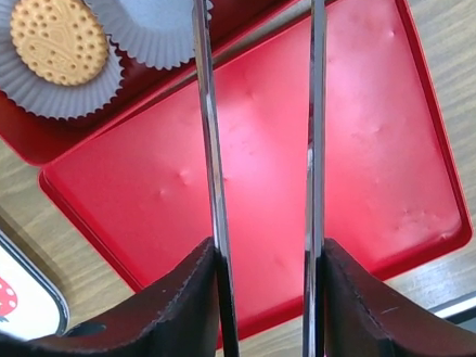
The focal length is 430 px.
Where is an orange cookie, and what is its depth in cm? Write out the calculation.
Position in the image: (59, 34)
Edges: (23, 60), (91, 14)
Span in the image = √((91 - 23)² + (60 - 14)²) = 82 px
True span ≈ 4.7 cm
Distance = focal length × true span / span in the image = 430 × 4.7 / 82 = 24.6 cm
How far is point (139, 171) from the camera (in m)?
0.30
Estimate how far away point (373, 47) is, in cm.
26.8
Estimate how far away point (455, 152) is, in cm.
31.0
